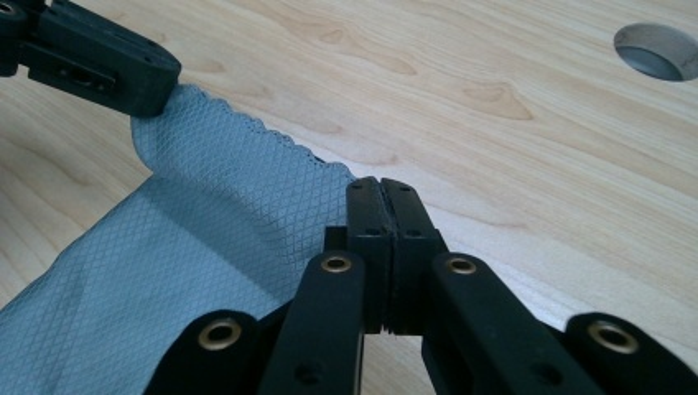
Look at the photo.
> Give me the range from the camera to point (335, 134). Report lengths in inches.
I'd say 7.3 inches.
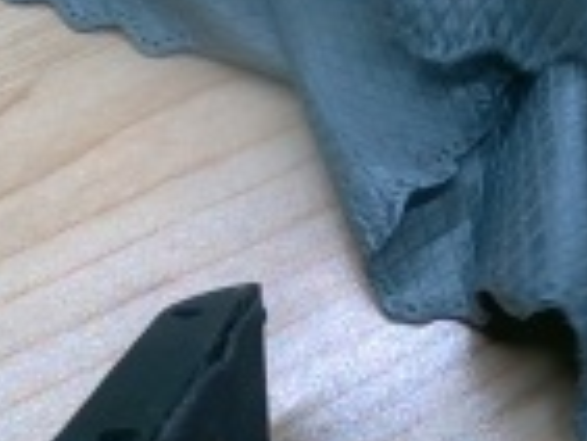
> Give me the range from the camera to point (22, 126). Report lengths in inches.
I'd say 5.6 inches.
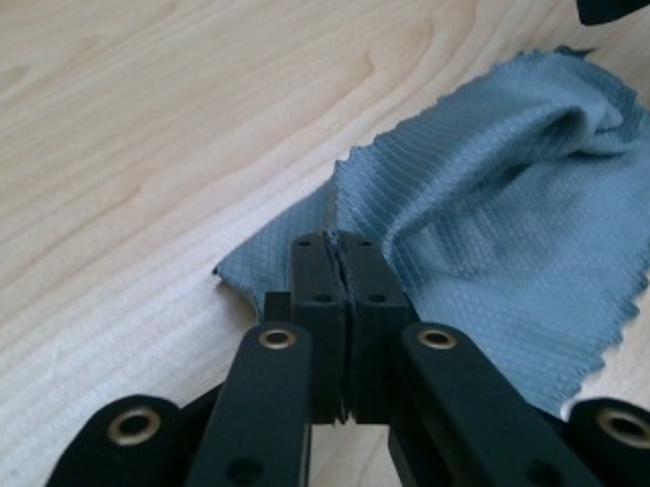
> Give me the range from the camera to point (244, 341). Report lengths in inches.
I'd say 2.8 inches.
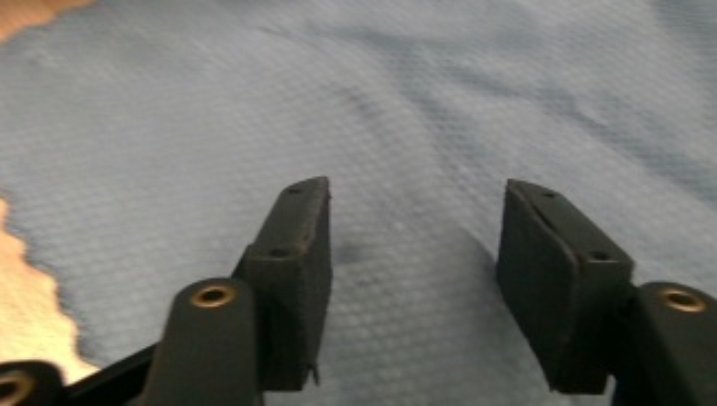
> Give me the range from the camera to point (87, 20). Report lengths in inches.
I'd say 6.2 inches.
